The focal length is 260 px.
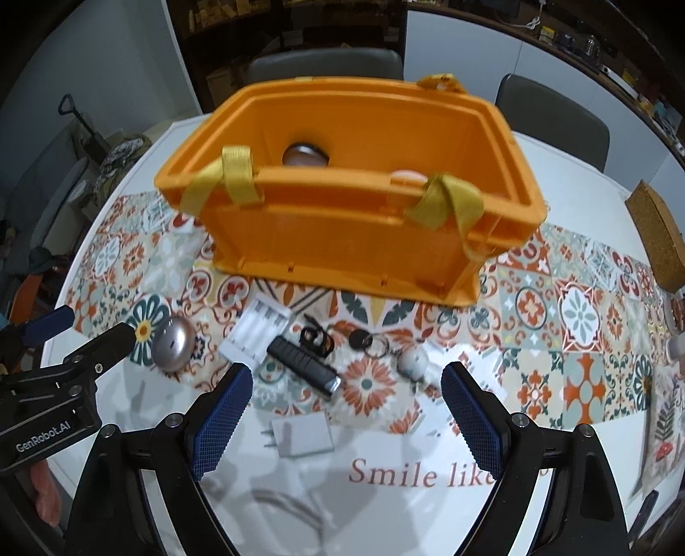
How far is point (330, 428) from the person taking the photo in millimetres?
217

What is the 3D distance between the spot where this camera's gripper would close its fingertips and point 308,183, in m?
0.105

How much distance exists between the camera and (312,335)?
0.806ft

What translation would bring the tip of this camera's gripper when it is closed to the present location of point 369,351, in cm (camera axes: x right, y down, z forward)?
(2.1, 1.7, 11.7)

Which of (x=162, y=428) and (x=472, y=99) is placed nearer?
(x=162, y=428)

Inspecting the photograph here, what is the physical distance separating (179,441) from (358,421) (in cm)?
18.3

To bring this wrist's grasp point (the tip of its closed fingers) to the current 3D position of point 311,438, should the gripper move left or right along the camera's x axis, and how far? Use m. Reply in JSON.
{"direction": "left", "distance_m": 0.030}

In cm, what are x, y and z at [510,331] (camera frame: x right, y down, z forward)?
(17.8, 4.0, 24.7)

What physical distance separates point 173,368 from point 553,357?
0.419 m

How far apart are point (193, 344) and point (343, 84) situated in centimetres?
32.2

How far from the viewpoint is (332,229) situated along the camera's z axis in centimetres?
19.5

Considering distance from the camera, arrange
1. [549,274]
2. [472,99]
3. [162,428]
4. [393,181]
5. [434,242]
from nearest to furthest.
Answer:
[162,428] → [393,181] → [434,242] → [472,99] → [549,274]

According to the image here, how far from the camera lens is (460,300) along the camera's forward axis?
24.6 cm

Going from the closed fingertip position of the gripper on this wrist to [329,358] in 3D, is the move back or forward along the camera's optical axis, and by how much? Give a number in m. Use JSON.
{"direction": "forward", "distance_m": 0.115}

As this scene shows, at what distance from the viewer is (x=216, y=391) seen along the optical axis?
8.6cm

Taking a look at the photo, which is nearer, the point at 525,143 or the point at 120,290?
the point at 120,290

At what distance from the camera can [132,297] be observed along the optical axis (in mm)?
282

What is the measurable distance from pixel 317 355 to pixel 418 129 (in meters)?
0.267

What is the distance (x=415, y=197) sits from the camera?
13.7 centimetres

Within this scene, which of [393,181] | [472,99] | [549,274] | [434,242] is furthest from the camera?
[549,274]

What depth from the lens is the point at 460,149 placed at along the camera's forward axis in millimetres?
261

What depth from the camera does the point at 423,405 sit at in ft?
0.729

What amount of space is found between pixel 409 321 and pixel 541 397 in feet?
0.580

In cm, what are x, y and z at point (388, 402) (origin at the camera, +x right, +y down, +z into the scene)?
(3.8, 9.8, 22.5)

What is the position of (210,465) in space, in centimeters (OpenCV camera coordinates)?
(-4.5, 5.7, 6.6)

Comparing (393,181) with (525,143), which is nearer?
(393,181)

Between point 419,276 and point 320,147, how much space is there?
0.682 ft
